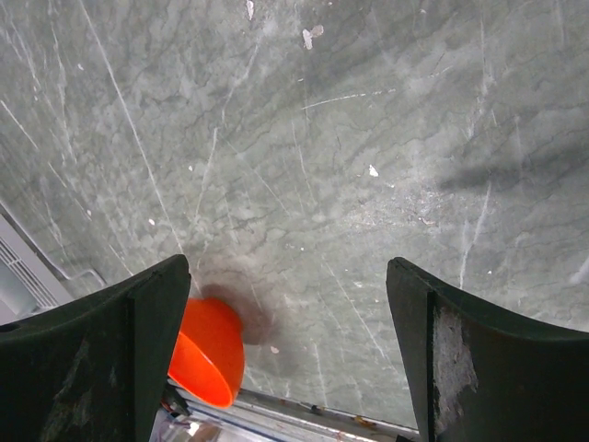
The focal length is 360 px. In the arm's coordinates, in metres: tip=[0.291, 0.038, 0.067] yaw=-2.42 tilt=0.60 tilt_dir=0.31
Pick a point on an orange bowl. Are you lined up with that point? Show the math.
Orange bowl: at (213, 354)
Going straight down, the gripper lands at: (355, 192)
Gap right in the picture ≈ -0.075 m
Gap up in the picture ≈ -0.140 m
Picture right, in the arm's axes = (cos(yaw), sin(yaw)) = (cos(-2.42), sin(-2.42)) = (-0.751, -0.661)
Picture up, in the arm's axes = (-sin(yaw), cos(yaw)) = (0.661, -0.751)
Move = gap right × picture right + gap up × picture up = -0.075 × (-0.751, -0.661) + (-0.140) × (0.661, -0.751) = (-0.036, 0.155) m
Goal = tip + move = (0.291, 0.038) + (-0.036, 0.155) = (0.255, 0.193) m
Distance to move = √((-0.036)² + 0.155²) = 0.159 m
Lined up (within 0.02 m)? 0.159 ≥ 0.02, so no
